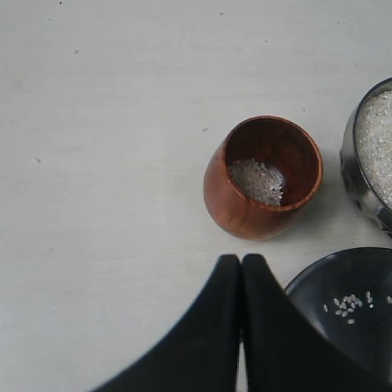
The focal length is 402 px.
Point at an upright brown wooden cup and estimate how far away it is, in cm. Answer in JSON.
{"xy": [249, 208], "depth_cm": 23.9}
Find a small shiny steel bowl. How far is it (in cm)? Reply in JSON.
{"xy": [353, 192], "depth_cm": 29.5}
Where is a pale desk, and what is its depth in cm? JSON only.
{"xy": [98, 163], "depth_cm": 30.6}
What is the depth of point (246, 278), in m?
0.098
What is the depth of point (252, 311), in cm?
8.4
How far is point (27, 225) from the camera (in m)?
0.278
